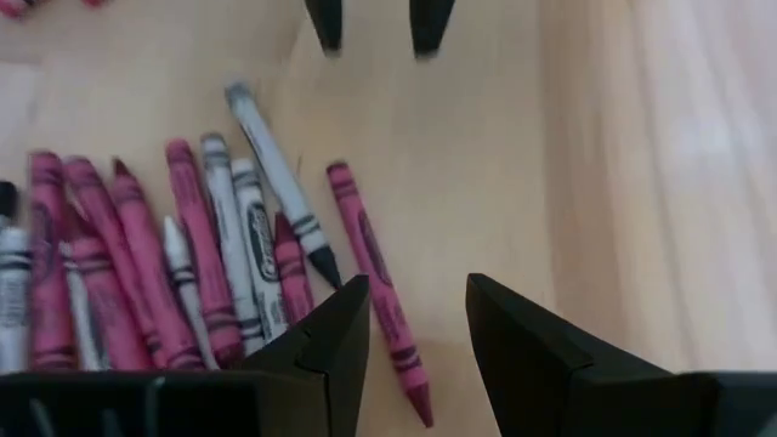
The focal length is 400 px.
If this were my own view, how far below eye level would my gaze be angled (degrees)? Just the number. 68
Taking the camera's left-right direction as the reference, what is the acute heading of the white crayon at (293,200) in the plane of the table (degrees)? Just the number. 61
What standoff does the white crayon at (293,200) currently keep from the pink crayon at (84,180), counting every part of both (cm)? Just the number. 5
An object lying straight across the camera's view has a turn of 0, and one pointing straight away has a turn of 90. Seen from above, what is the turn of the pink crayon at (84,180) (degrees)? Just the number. 54
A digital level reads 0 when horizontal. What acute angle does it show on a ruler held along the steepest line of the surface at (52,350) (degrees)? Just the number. 4
